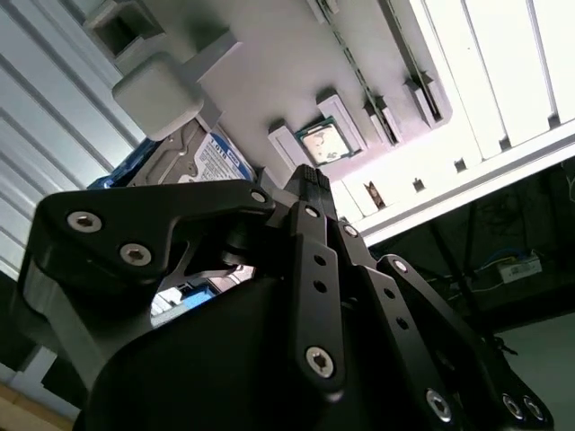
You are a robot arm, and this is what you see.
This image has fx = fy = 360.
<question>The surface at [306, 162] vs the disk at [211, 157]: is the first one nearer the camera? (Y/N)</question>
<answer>N.</answer>
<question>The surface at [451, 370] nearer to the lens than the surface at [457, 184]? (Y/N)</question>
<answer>Y.</answer>
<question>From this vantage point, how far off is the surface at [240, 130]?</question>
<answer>About 30.1cm.</answer>
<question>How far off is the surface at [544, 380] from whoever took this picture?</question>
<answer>About 148.1cm.</answer>
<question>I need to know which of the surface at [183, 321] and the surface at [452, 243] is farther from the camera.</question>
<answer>The surface at [452, 243].</answer>
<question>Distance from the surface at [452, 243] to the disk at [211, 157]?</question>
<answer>About 125.5cm.</answer>
